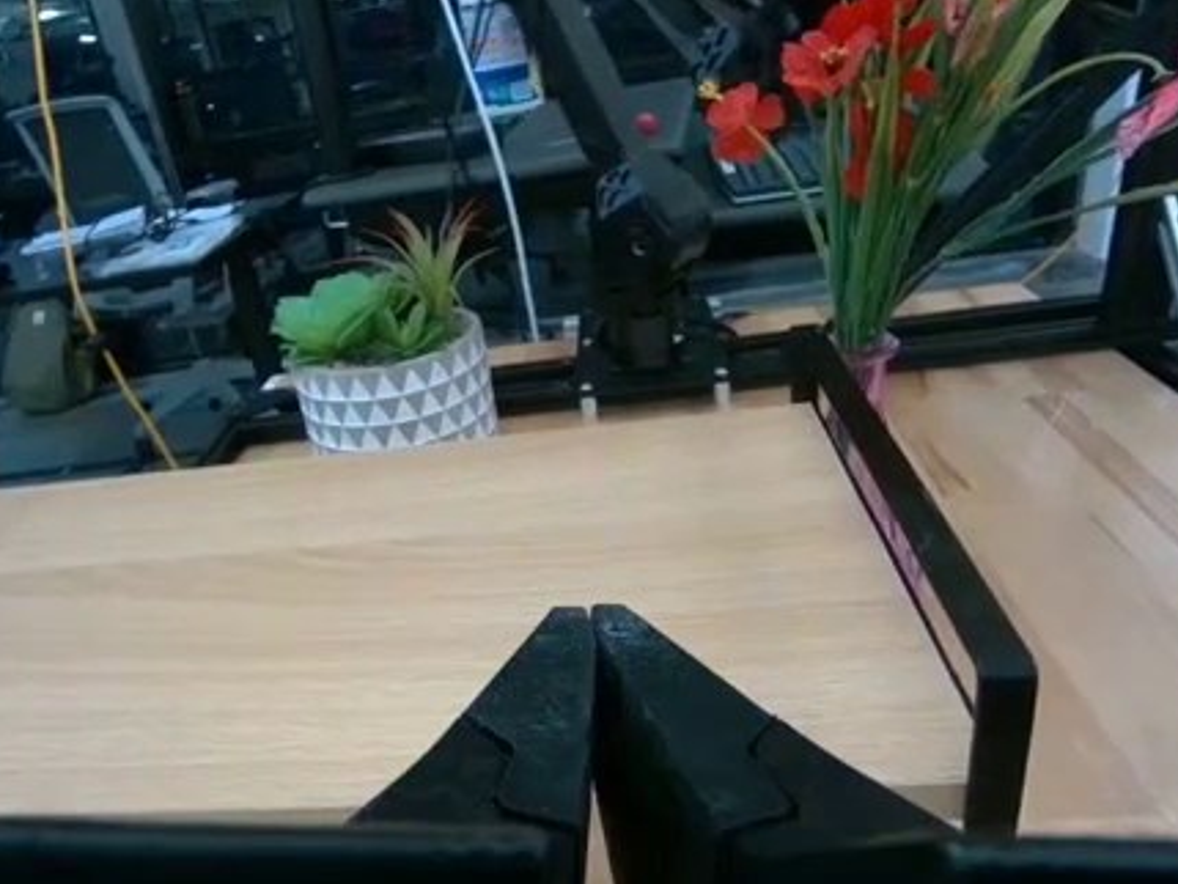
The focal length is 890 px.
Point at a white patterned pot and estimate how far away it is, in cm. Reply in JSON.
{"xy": [383, 407], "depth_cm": 56.1}
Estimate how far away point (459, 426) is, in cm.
58.5
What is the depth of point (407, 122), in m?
1.174
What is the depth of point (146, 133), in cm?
256.5
